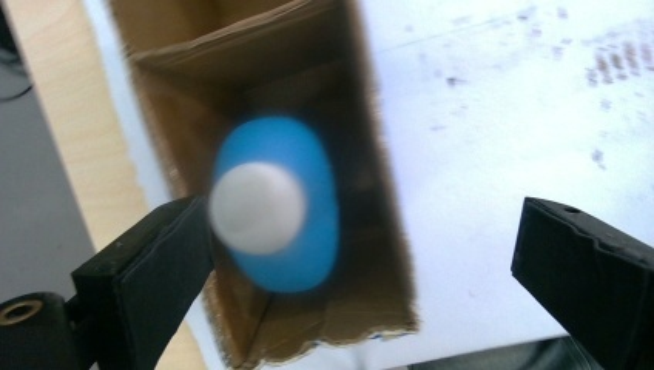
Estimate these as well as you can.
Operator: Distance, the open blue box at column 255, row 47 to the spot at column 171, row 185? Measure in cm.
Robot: 7.8 cm.
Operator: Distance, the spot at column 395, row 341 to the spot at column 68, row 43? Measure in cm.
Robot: 43.0 cm.
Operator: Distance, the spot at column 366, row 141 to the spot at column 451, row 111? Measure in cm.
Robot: 7.8 cm.
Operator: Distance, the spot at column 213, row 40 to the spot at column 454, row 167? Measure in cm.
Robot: 23.1 cm.
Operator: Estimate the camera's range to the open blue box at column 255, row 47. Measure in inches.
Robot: 6.5 in.
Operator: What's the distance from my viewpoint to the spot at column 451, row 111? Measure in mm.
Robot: 292 mm.
